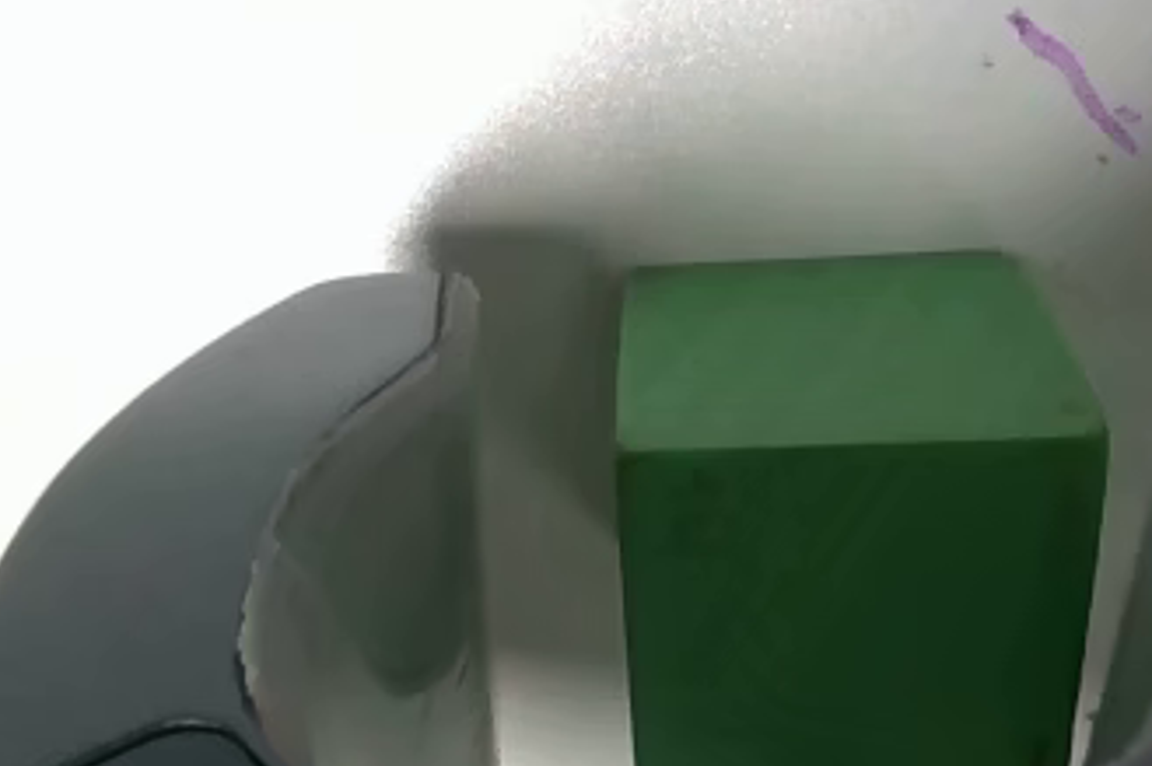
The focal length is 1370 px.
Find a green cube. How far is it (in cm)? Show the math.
Pixel: (866, 536)
Edge pixels: (621, 531), (1097, 531)
Apparent span = 1097 - 621 = 476 px
Actual span: about 3.9 cm
Distance from the camera = focal length * actual span / apparent span = 1370 * 3.9 / 476 = 11.2 cm
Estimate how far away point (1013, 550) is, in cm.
11.4
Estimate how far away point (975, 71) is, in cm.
13.4
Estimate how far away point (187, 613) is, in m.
0.082
